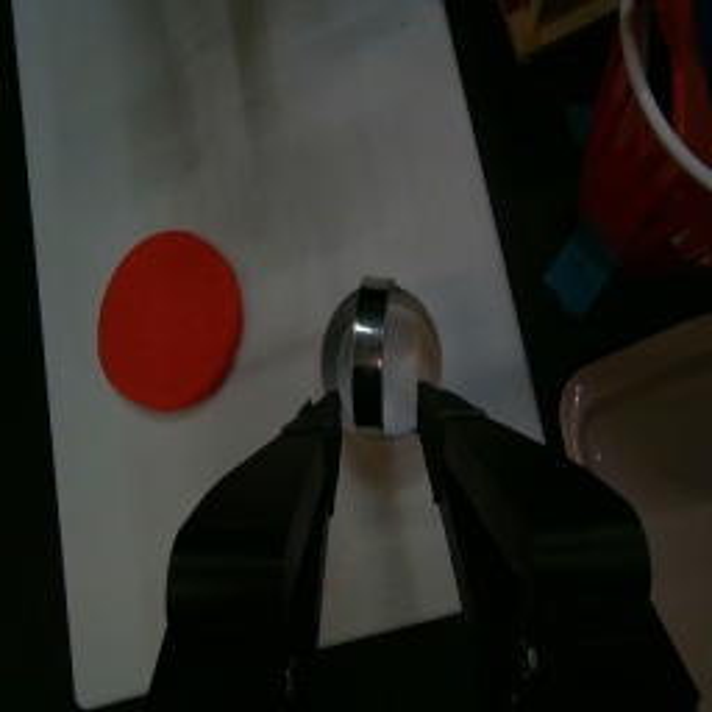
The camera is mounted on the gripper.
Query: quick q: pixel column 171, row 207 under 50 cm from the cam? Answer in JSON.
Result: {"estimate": true}
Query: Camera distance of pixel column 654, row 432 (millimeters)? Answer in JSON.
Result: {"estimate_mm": 199}
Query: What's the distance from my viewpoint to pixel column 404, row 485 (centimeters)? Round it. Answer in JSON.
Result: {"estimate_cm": 21}
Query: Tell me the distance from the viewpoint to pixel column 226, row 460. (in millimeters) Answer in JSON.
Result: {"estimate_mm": 231}
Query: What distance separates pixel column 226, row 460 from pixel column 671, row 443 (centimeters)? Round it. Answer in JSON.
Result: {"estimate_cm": 22}
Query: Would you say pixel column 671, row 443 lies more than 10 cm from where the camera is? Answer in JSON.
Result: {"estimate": true}
